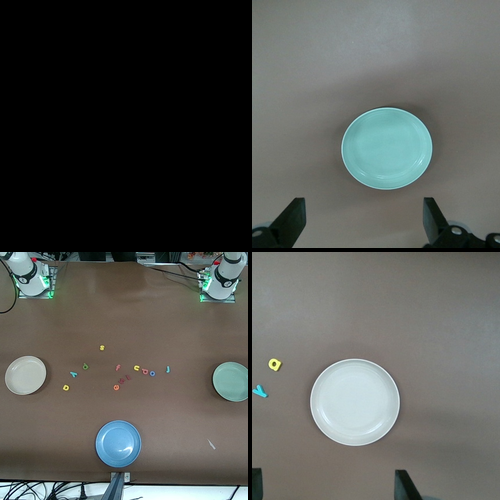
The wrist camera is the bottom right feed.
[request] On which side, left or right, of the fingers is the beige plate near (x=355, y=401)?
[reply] Right
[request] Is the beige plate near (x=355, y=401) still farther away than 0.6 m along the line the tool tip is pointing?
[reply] No
